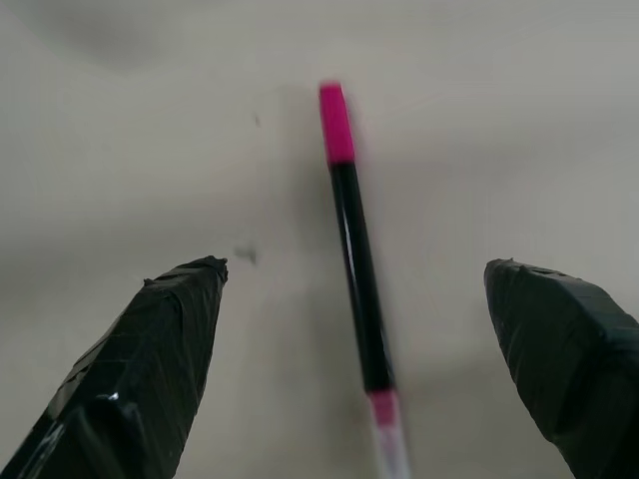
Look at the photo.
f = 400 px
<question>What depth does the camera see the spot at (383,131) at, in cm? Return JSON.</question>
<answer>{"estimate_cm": 15}</answer>
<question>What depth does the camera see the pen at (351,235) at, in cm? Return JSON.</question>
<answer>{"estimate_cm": 14}</answer>
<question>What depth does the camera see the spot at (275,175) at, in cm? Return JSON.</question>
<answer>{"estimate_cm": 15}</answer>
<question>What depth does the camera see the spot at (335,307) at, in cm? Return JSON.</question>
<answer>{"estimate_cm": 14}</answer>
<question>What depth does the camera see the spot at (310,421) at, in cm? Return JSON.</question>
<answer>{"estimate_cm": 13}</answer>
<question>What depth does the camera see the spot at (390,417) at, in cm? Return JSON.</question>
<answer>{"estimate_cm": 13}</answer>
